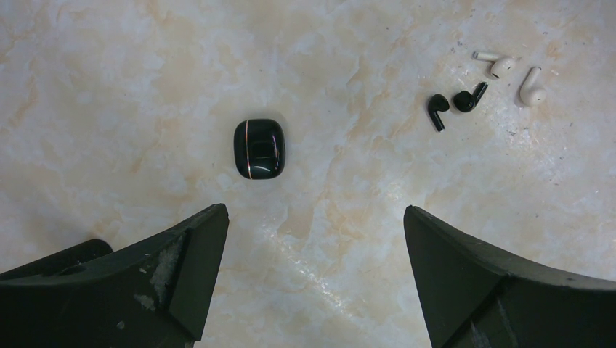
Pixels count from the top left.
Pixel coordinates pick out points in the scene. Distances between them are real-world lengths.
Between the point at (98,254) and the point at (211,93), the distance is 7.7 in.
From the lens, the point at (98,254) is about 12.1 in away.
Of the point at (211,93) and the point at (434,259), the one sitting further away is the point at (211,93).
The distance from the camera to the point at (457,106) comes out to 10.3 in.
